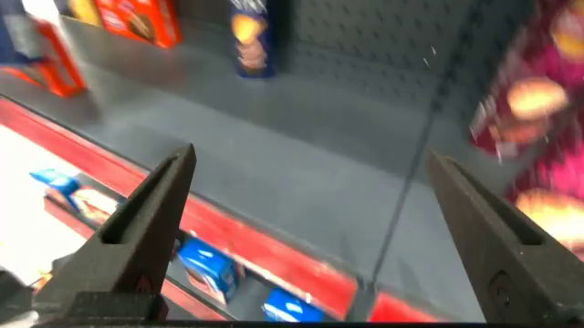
(1) Determine whether the spot at pixel column 392, row 117 is positioned farther from the camera than the spot at pixel column 563, row 78. Yes or no?
Solution: Yes
(2) Which of the spot at pixel column 492, row 114 and the spot at pixel column 469, row 225 is at the front, depth-wise?
Solution: The spot at pixel column 469, row 225
(3) How far off is the spot at pixel column 217, row 140 from whoever took this picture?
Solution: Roughly 36.5 centimeters
(4) For my depth test, please say which of the spot at pixel column 440, row 140 and the spot at pixel column 382, row 260 is the farther object.
Solution: The spot at pixel column 440, row 140
